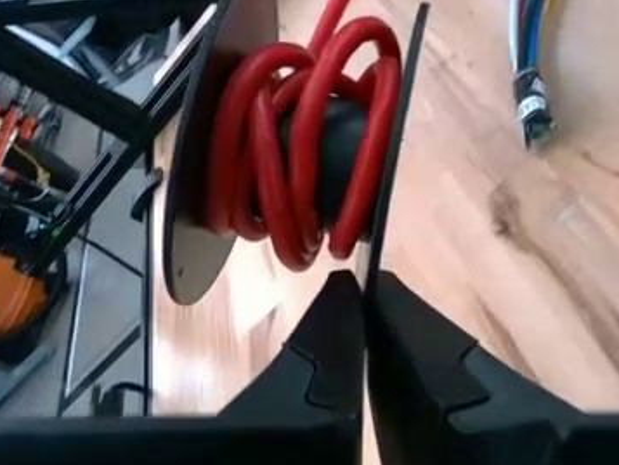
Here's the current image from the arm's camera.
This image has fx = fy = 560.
Q: Depth reading at point 77,78?
A: The camera is 63.2 centimeters from point 77,78.
Q: What depth does the camera see point 25,150 at?
A: The depth is 363.7 centimeters.
Q: What depth does the camera see point 347,275 at?
A: Around 10.3 centimeters.
Q: How much farther from the camera is point 58,356 than point 410,446?
A: About 270.5 centimeters further away.
Q: How far does the camera sit from point 14,292?
A: 291.1 centimeters or so.
Q: Along the viewing direction, how far away is point 280,396?
A: Depth: 6.2 centimeters.
